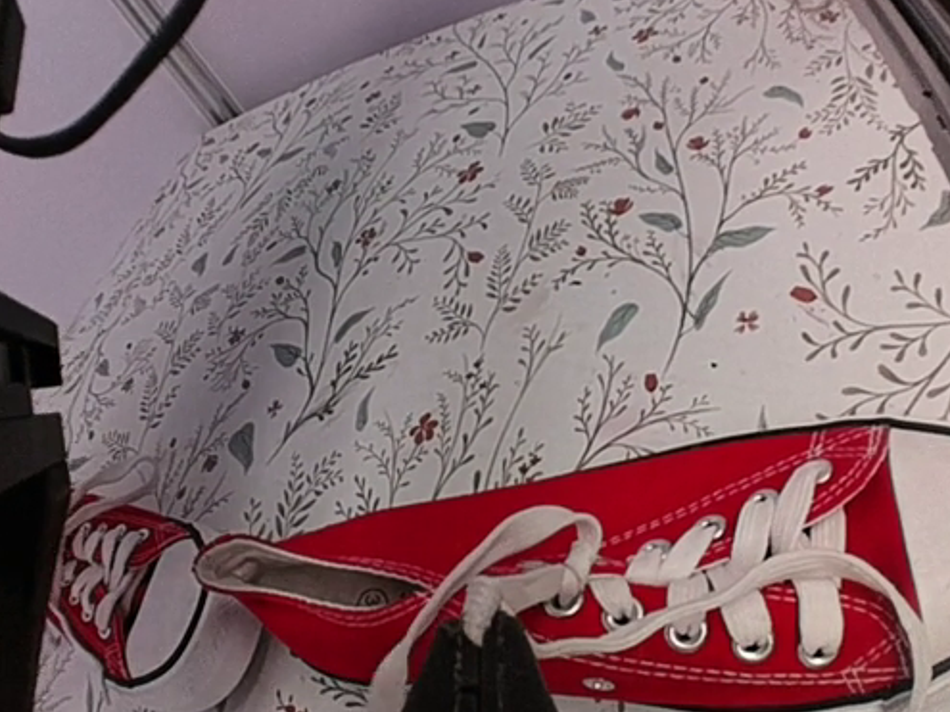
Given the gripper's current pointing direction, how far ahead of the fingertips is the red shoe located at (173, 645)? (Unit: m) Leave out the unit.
0.067
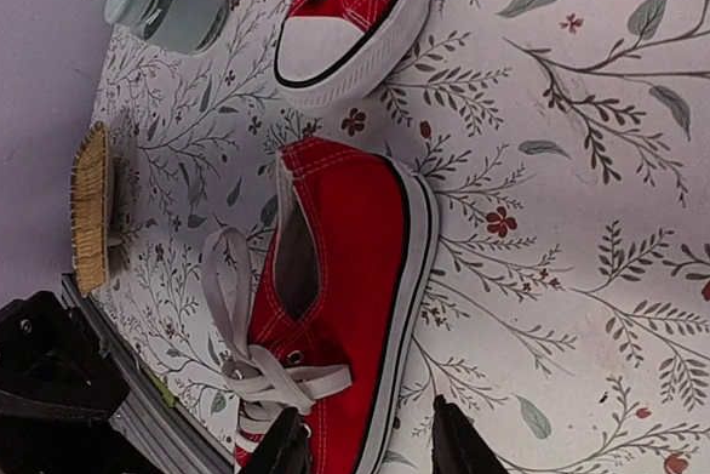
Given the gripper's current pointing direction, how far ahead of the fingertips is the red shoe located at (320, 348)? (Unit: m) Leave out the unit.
0.087
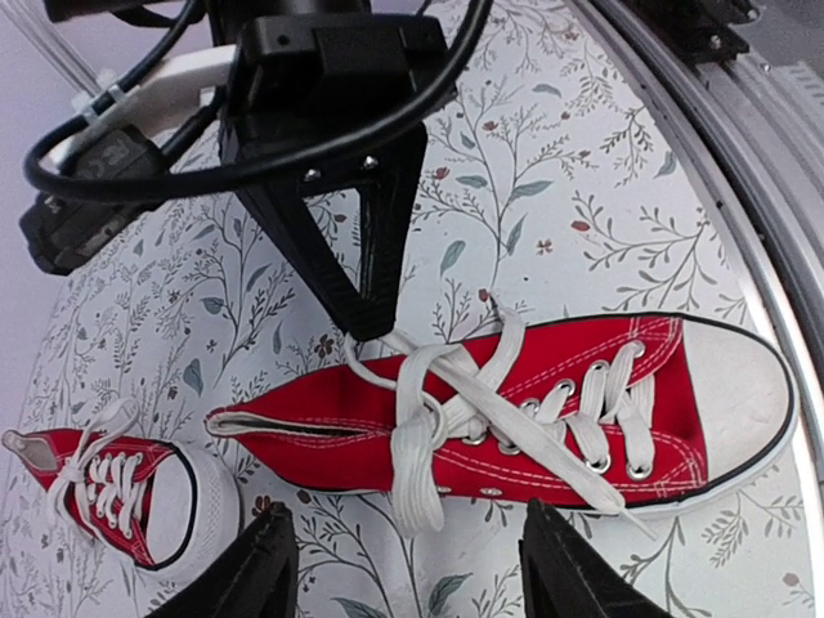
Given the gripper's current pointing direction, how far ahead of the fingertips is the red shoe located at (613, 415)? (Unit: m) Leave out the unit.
0.049
